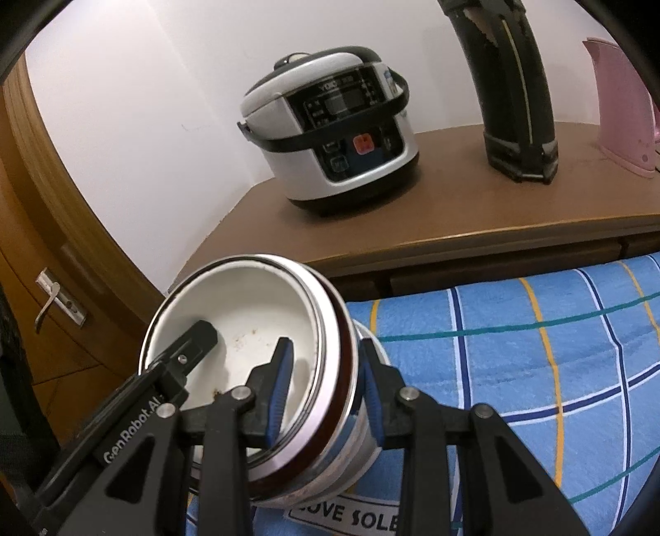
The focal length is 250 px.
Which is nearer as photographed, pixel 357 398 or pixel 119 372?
pixel 357 398

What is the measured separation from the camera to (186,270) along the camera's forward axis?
1.398ft

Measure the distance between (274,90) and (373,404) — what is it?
0.28 metres

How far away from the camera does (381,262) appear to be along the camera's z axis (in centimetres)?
25.2

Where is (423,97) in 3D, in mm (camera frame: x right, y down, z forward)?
(218, -399, 408)

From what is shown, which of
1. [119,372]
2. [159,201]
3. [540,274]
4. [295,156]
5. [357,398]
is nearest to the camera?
[357,398]

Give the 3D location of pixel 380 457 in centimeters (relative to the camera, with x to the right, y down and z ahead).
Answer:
(4.2, 12.7, 14.8)

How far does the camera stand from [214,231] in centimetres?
51.0

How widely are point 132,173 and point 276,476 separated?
505 mm

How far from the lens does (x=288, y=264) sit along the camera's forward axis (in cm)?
11.4

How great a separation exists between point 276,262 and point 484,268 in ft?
0.72

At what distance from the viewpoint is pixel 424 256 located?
0.23 m

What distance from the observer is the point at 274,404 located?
7.7 cm

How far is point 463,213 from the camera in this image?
22.6 centimetres

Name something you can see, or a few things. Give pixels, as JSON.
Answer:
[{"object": "blue checked cloth", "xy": [536, 350]}]

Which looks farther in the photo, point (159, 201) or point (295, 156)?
point (159, 201)

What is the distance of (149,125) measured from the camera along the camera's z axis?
14.04 inches

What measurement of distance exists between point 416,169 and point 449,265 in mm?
184
